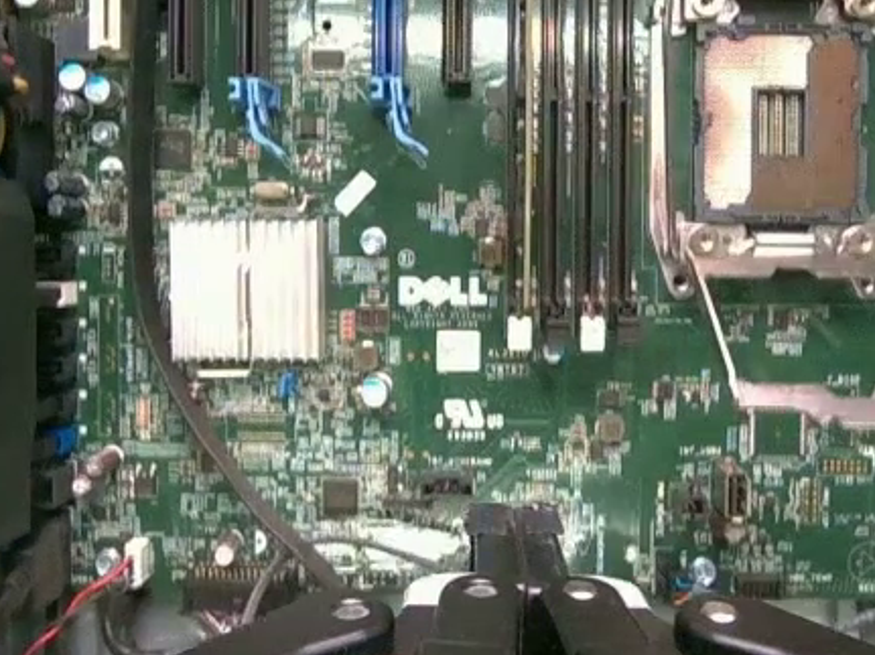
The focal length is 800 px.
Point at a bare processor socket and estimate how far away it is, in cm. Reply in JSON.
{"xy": [782, 114], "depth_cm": 23.7}
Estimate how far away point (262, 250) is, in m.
0.236
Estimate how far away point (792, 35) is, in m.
0.235
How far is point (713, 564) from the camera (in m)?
0.242
